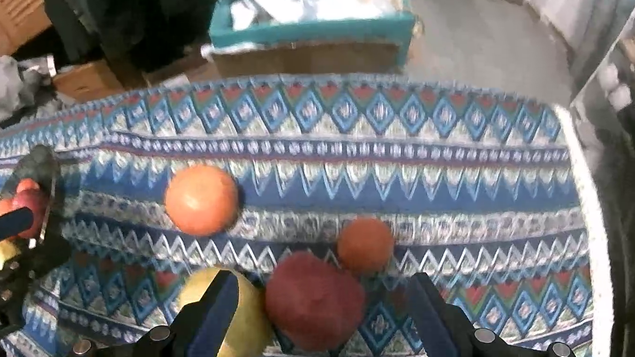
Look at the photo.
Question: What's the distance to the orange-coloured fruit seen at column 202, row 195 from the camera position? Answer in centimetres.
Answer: The depth is 21.4 centimeters.

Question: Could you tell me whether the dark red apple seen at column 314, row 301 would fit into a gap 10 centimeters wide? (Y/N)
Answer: Y

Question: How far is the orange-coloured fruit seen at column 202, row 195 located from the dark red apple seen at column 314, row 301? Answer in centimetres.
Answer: Around 12.0 centimeters.

